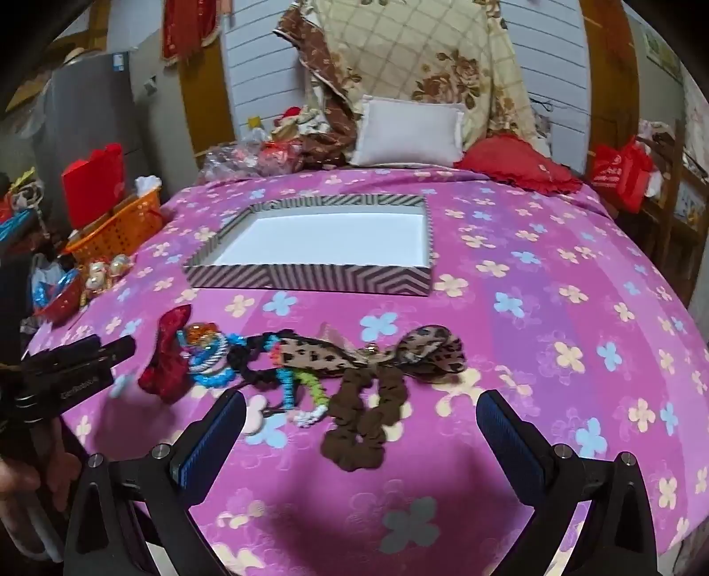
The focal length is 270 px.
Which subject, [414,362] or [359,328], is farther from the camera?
[359,328]

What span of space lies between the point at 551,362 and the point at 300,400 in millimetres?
226

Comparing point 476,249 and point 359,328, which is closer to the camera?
point 359,328

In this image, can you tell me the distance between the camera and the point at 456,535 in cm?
11.9

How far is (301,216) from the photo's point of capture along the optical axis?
471mm

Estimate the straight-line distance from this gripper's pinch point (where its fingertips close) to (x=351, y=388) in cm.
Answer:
6.6

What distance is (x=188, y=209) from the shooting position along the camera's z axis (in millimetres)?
662

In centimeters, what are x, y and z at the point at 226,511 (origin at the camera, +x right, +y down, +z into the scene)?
(-9.1, 13.7, 13.8)

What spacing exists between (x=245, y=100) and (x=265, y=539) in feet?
5.21

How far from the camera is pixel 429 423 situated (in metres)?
0.18

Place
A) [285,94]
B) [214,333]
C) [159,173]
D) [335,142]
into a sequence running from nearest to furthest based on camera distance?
[214,333]
[335,142]
[285,94]
[159,173]

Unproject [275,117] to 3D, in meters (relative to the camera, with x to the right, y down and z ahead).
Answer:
(-0.394, -0.961, 1.034)

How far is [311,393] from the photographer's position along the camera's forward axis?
204mm

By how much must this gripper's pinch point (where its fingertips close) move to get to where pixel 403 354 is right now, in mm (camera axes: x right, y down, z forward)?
(33, -8, 64)

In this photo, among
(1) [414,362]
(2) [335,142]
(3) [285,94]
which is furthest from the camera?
(3) [285,94]

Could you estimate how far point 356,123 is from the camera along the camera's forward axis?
918 millimetres

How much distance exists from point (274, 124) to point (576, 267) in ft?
4.47

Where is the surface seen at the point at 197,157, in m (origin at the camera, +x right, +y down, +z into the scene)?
(-0.939, -0.928, 1.212)

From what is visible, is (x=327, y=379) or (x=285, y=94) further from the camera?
(x=285, y=94)

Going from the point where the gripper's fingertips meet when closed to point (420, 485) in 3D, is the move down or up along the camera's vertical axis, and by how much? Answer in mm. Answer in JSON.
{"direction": "down", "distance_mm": 74}

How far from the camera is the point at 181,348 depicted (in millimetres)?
243

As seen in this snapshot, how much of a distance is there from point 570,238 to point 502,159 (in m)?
0.41

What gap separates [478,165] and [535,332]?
0.67 metres

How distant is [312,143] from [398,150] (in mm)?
332

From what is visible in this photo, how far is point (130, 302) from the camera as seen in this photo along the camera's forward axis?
13.59 inches

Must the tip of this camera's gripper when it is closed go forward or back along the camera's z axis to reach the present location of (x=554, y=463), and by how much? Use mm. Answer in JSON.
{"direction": "back", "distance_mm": 73}

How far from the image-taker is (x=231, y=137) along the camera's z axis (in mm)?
1119
